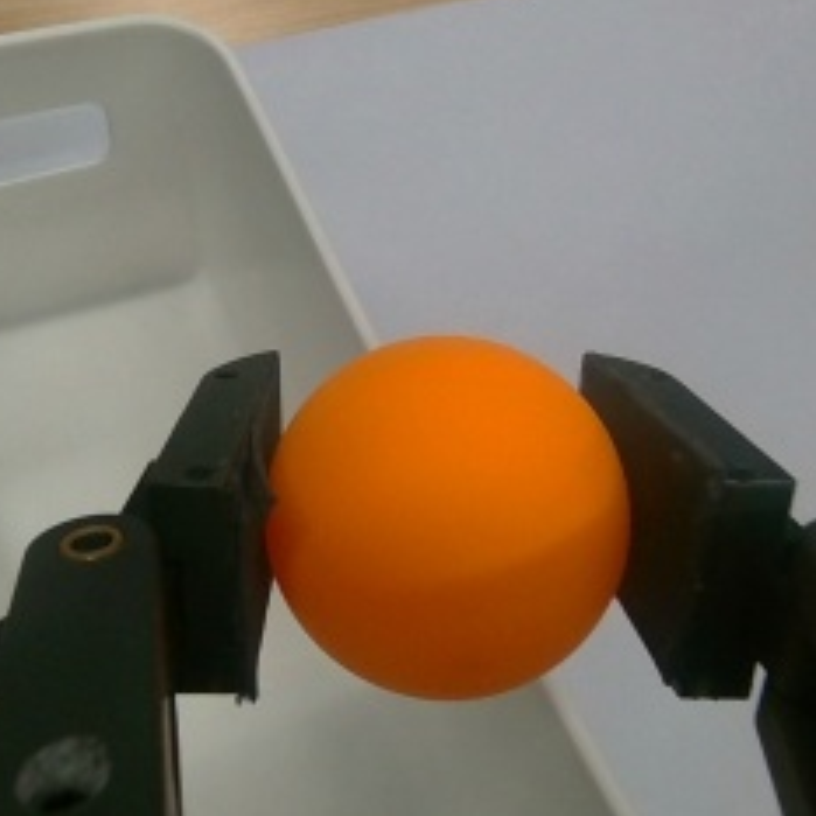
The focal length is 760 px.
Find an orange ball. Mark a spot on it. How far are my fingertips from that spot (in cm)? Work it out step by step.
Where the fingertips would meet: at (422, 449), depth: about 11.2 cm
Orange ball: at (450, 523), depth: about 8.1 cm
Forward = object depth - fingertip depth = 8.1 - 11.2 = -3.1 cm
Right of the fingertips: about 0.0 cm
Down from the fingertips: about 0.6 cm
Distance = sqrt(forward^2 + right^2 + down^2) = sqrt((-3.1)^2 + 0.0^2 + 0.6^2) = 3.2 cm
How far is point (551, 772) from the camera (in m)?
0.143
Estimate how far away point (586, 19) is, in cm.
36.1
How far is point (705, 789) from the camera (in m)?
0.222
